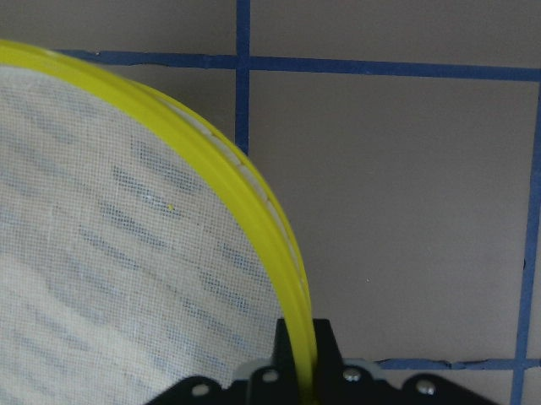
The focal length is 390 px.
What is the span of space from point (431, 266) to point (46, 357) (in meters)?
0.273

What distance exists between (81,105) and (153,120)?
0.058 meters

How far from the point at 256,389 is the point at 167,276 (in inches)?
3.09

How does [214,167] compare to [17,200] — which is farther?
[17,200]

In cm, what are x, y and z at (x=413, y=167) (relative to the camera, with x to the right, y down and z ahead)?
(11.1, -2.8, 30.9)

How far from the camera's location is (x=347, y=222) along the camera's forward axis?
1.027 feet

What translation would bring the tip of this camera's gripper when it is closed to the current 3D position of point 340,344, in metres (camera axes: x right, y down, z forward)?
(0.045, 0.060, 0.166)

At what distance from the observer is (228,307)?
0.167 meters

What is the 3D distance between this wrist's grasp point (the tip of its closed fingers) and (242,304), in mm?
29

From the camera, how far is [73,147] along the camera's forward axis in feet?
0.548

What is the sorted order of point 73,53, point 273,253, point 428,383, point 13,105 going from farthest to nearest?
point 73,53 > point 13,105 > point 273,253 > point 428,383

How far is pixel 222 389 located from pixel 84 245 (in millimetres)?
103

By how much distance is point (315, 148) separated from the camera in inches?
11.97

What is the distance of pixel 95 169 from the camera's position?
168mm

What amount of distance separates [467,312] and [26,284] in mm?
316

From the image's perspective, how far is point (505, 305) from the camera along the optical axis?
32.7cm

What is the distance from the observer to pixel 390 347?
12.92 inches

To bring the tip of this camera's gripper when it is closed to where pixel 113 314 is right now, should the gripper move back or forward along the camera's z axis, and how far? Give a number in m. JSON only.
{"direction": "forward", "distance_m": 0.020}

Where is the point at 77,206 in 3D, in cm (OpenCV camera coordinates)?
(-8.6, 0.2, 17.3)

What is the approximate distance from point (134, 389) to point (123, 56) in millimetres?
226

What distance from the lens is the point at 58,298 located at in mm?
182

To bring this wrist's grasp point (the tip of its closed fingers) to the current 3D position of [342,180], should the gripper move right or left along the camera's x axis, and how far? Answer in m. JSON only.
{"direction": "right", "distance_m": 0.044}

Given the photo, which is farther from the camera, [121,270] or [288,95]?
[288,95]

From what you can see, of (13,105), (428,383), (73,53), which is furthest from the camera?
(73,53)

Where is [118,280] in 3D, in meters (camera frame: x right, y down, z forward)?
(-0.069, 0.035, 0.177)

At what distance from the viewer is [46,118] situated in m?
0.164

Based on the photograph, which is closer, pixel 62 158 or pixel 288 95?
pixel 62 158
